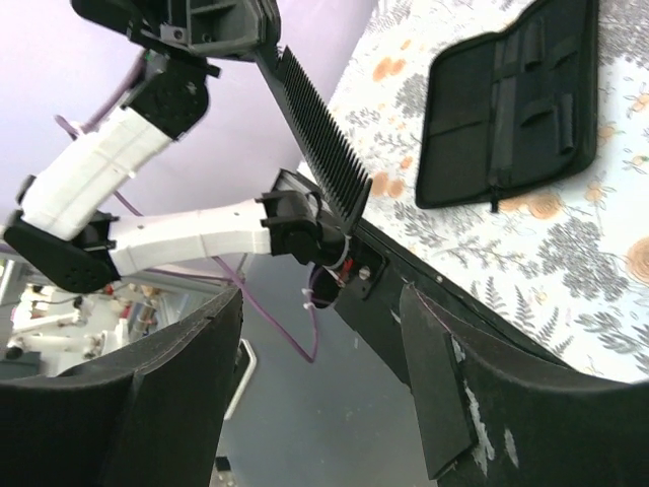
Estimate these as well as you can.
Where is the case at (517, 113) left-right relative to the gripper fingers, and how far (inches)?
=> 8.2 to the right
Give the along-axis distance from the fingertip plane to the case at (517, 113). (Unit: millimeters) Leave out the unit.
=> 306
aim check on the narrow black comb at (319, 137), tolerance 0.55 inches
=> no
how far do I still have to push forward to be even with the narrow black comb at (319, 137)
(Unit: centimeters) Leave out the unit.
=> 6.5
